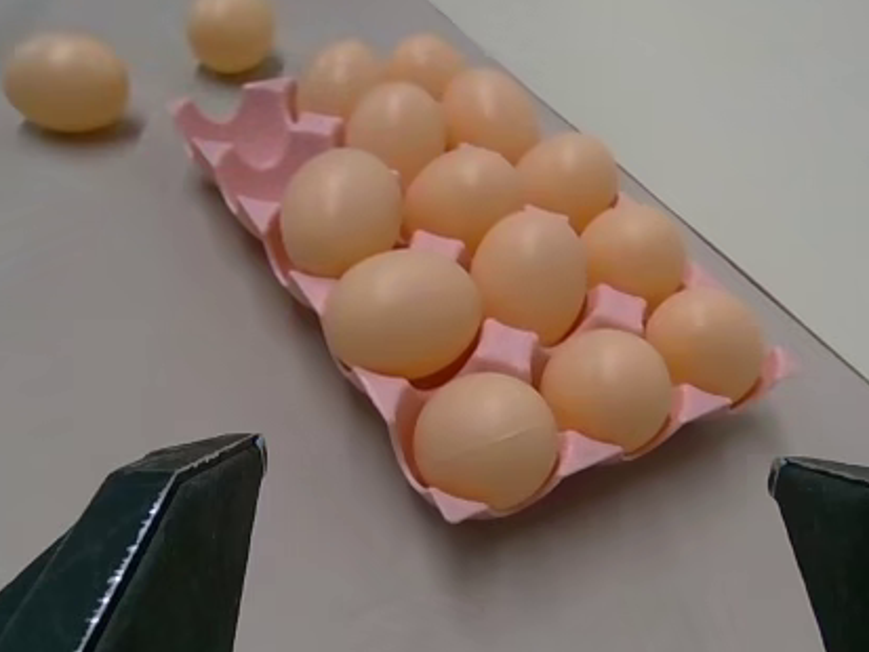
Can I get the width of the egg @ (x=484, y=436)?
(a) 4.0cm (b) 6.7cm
(a)
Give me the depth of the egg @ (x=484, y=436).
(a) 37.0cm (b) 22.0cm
(b)
